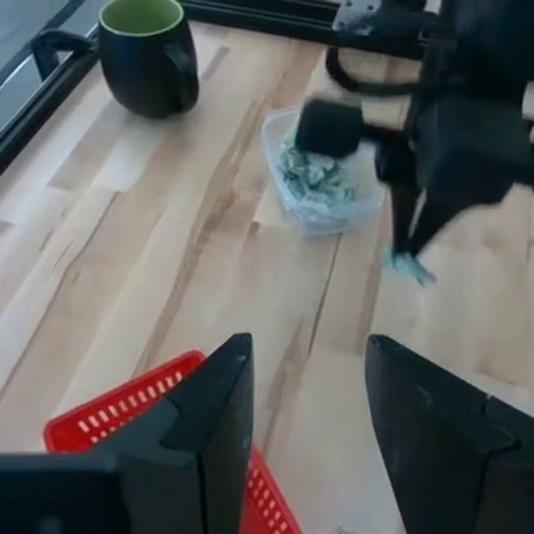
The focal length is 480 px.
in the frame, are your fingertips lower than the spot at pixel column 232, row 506 no
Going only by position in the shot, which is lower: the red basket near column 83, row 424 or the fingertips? the red basket near column 83, row 424
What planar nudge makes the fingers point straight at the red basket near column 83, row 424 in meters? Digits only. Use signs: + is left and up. (0.133, -0.150)
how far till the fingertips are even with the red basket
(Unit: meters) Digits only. 0.168
